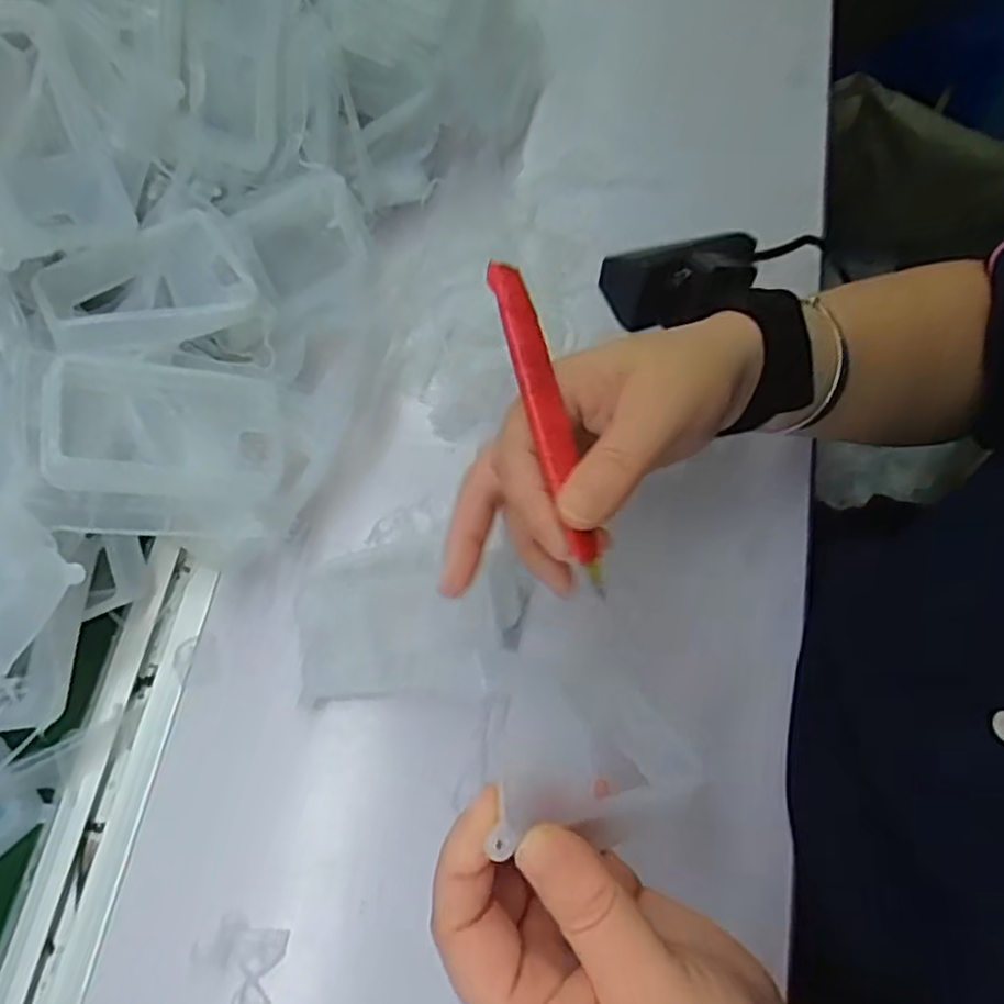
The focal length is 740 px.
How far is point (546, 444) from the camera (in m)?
0.247
